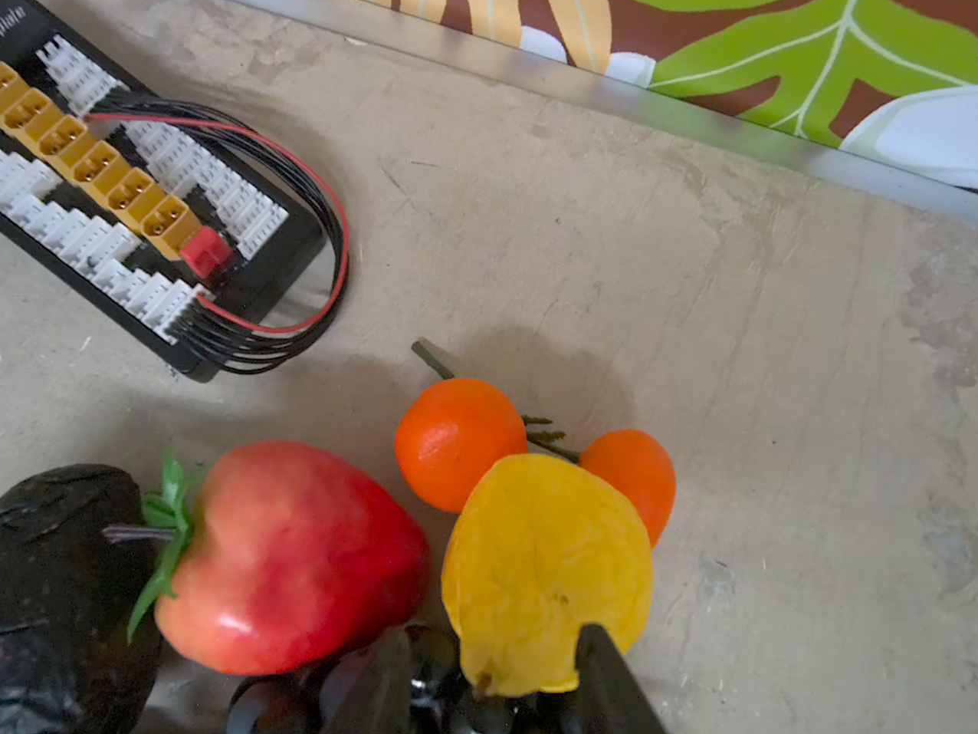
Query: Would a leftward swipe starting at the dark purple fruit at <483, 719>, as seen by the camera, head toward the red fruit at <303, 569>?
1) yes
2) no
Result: 1
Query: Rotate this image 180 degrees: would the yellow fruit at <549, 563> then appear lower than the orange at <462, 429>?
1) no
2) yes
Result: 1
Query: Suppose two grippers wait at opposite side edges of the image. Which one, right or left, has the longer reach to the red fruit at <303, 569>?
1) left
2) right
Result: 2
